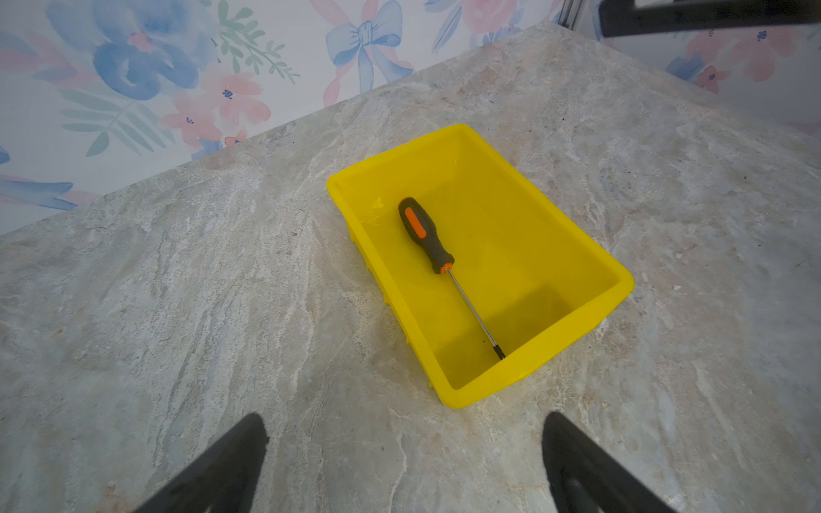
Should the hand be moved left or right to match up with the bin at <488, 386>? Answer in a sentence.
It's right for the bin.
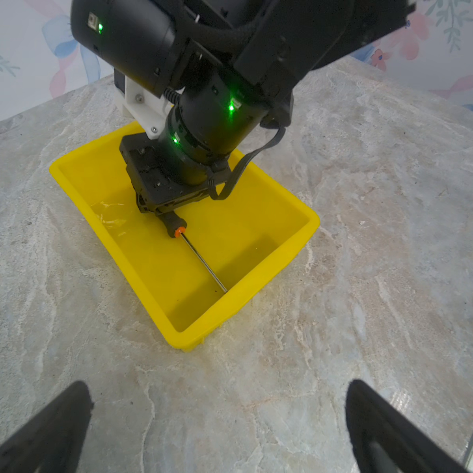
Should the hand be moved left or right to match up with the screwdriver at <177, 228>? Answer in a sentence.
It's left for the screwdriver at <177, 228>.
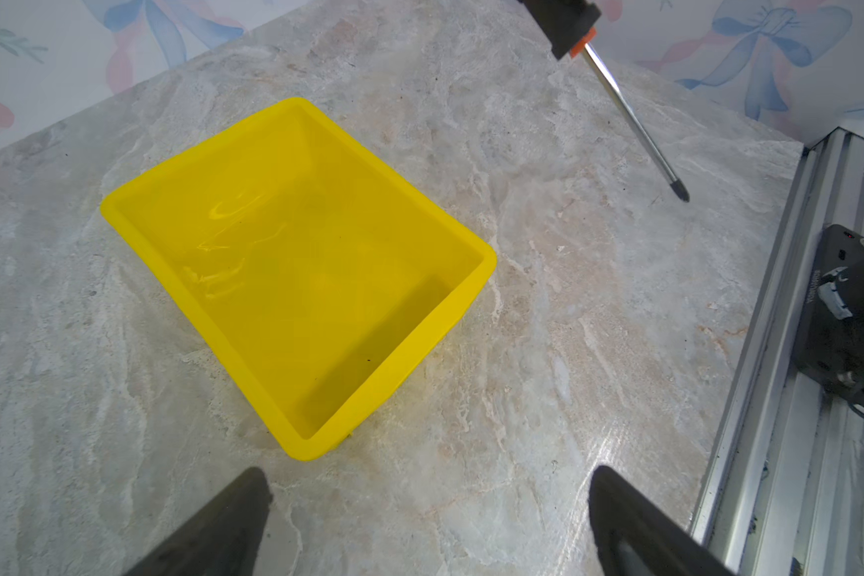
Should the hand be moved left or right to match up with the bin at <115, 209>? Answer in a sentence.
It's left for the bin.
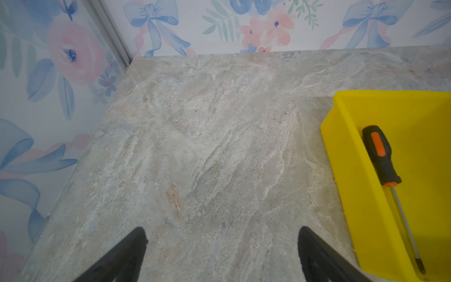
Should the hand be moved left or right to match up with the bin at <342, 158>? Answer in a sentence.
It's right for the bin.
